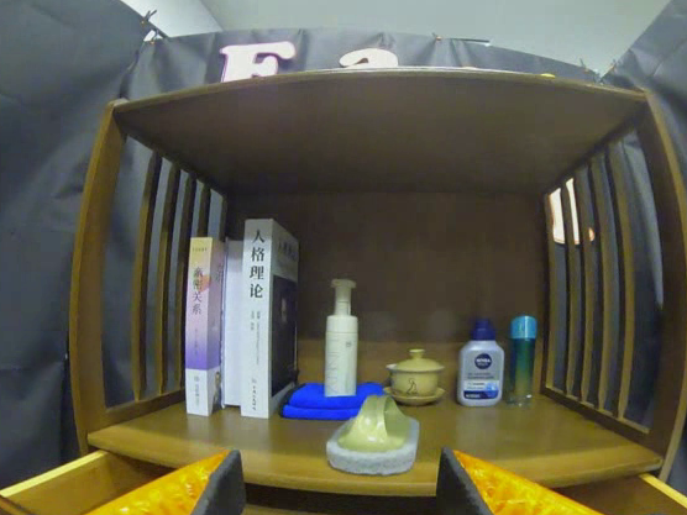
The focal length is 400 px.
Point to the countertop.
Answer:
(535, 442)

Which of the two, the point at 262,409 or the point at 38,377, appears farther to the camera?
the point at 38,377

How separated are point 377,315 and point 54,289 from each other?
0.75m

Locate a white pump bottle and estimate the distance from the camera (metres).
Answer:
(340,336), 0.510 metres

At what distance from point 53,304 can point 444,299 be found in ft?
2.79

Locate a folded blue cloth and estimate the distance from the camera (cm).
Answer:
(323, 403), 43.9 cm

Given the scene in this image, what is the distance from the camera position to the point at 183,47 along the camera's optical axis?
1.31 metres

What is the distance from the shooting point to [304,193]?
65.6cm

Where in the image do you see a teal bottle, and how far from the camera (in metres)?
(524, 358), 0.485 metres

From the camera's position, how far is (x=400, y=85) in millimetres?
328

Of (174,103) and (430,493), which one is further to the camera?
(174,103)

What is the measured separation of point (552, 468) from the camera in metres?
0.26

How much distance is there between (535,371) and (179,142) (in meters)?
0.62

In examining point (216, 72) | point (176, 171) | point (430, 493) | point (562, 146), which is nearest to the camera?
point (430, 493)

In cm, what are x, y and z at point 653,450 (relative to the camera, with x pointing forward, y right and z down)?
(23.3, 27.1, 18.1)

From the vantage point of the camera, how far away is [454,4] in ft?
7.59

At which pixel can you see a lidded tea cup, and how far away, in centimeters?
[418,376], 49.7 centimeters

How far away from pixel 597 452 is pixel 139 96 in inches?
59.91

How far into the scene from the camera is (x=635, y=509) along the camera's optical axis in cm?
19.9

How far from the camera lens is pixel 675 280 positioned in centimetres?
25.1

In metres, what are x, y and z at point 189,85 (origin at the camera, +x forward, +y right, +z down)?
(1.251, -0.541, -0.716)

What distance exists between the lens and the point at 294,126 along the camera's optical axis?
41.4 cm
